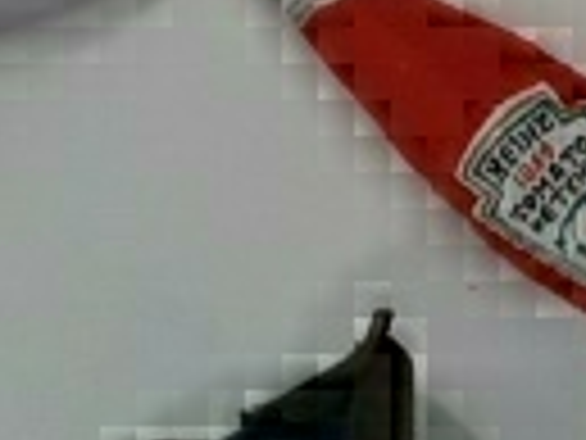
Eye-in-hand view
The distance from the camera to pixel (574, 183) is 18.2 inches.
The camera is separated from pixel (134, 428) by 20.9 inches.
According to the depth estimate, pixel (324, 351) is 20.6 inches from the camera.
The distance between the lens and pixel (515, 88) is 18.4 inches.
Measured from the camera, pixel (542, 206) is 18.3 inches away.
